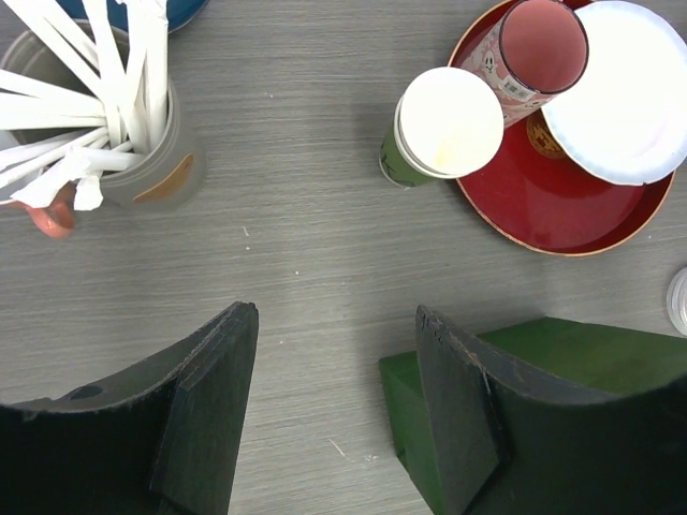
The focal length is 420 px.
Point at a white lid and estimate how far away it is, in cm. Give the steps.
Position in the image: (452, 115)
Edge pixels: (407, 90), (495, 152)
Span in the image = √((495 - 407)² + (152 - 90)²) = 108 px
Real span ≈ 8.8 cm
Depth = focal length · real span / span in the image = 420 · 8.8 / 108 = 34.2 cm
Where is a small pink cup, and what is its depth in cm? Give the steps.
Position in the image: (532, 56)
Edge pixels: (501, 20), (559, 94)
Span in the image = √((559 - 501)² + (94 - 20)²) = 94 px
Real span ≈ 8.0 cm
Depth = focal length · real span / span in the image = 420 · 8.0 / 94 = 35.7 cm
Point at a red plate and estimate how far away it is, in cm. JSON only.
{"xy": [532, 193], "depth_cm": 48.3}
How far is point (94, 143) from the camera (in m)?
0.309
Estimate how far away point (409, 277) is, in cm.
46.0
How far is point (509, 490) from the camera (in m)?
0.071
